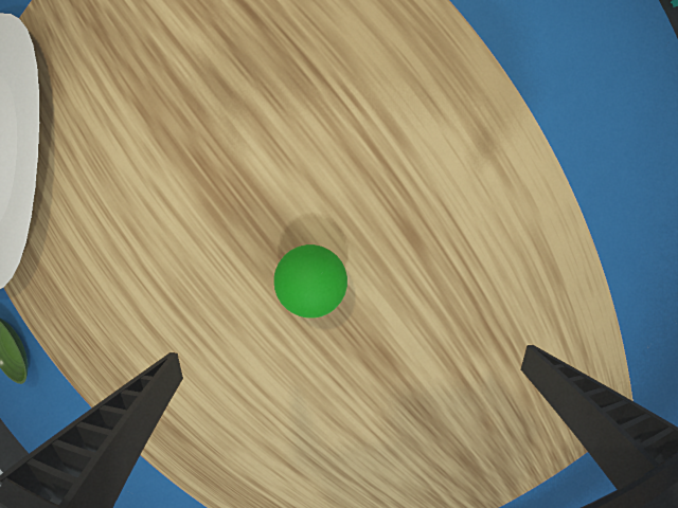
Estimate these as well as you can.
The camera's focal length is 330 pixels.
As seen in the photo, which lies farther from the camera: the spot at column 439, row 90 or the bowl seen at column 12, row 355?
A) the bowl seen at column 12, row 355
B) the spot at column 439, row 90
A
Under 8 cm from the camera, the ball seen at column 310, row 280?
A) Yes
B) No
B
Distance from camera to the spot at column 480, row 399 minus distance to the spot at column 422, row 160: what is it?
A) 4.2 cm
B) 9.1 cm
A
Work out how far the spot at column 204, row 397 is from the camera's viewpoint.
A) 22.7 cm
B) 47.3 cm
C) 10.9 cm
A
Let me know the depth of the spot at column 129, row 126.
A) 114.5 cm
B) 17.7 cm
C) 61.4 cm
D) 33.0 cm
B
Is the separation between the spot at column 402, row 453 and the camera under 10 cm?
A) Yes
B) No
B
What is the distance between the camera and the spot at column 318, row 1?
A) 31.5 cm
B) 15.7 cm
B
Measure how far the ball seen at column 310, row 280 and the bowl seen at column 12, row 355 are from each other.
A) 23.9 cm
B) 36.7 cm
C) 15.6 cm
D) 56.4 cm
B
